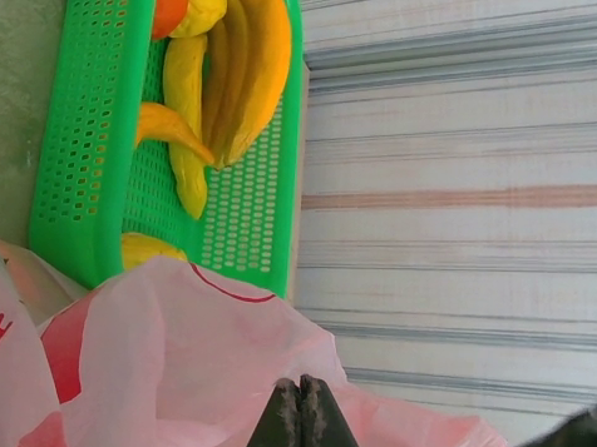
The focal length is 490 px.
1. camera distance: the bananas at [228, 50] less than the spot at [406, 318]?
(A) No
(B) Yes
(B) Yes
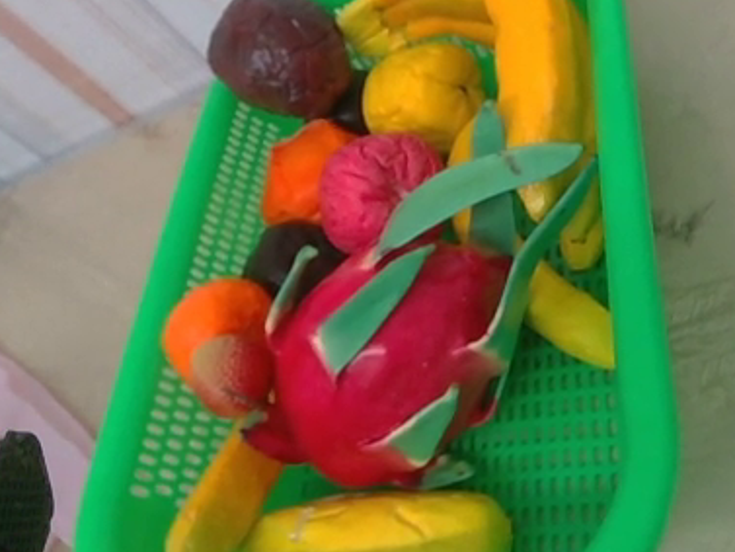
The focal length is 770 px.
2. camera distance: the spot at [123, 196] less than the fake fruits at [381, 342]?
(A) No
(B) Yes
(A) No
